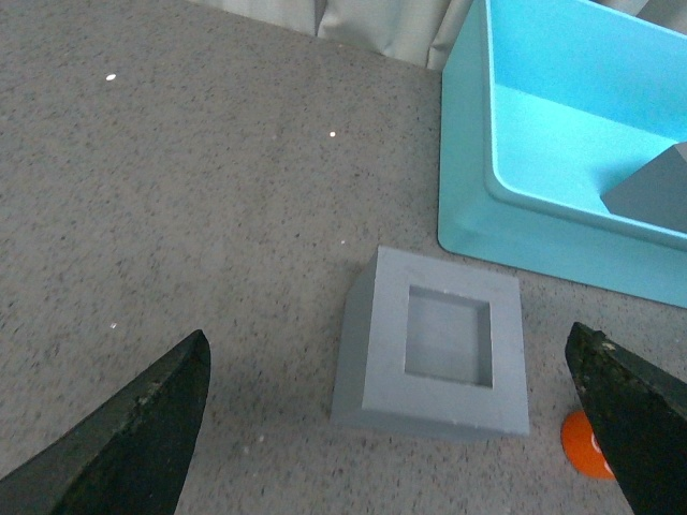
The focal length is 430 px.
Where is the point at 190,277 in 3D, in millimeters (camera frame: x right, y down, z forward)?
(-104, 9, 293)

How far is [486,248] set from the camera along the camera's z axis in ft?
1.092

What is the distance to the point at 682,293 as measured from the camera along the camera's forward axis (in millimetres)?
357

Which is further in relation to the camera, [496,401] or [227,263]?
[227,263]

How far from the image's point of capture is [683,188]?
0.350 meters

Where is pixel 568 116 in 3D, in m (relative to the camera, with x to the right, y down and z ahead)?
(0.249, -0.163, 0.469)

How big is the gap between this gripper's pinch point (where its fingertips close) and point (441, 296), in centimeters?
15.3

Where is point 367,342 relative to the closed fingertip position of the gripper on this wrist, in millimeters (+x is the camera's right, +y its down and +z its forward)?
(2, 22, 119)

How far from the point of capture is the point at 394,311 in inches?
9.01

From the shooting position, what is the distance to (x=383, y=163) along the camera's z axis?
380mm

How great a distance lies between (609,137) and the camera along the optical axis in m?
0.471

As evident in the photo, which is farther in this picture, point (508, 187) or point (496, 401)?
point (508, 187)

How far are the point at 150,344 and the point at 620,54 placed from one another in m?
0.493

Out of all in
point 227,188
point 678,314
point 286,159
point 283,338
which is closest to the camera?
point 283,338

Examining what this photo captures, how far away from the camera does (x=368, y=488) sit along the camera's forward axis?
0.263m

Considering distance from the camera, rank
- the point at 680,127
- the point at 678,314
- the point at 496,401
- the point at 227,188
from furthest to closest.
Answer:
1. the point at 680,127
2. the point at 678,314
3. the point at 227,188
4. the point at 496,401

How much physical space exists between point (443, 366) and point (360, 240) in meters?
0.133

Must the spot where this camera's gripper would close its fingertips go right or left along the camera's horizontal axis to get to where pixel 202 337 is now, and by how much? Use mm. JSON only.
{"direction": "left", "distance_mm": 42}

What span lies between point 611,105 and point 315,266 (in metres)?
0.391

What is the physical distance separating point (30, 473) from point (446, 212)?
31.4 centimetres

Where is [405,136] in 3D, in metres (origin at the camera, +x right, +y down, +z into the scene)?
(0.058, -0.120, 0.401)

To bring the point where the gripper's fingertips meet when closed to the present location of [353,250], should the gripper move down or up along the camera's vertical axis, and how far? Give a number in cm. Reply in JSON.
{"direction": "up", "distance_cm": 2.9}

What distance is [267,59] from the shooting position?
1.320 ft

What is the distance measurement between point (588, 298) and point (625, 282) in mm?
31

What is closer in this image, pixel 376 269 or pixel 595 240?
pixel 376 269

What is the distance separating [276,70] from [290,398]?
29.7 centimetres

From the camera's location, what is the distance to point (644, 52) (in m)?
0.412
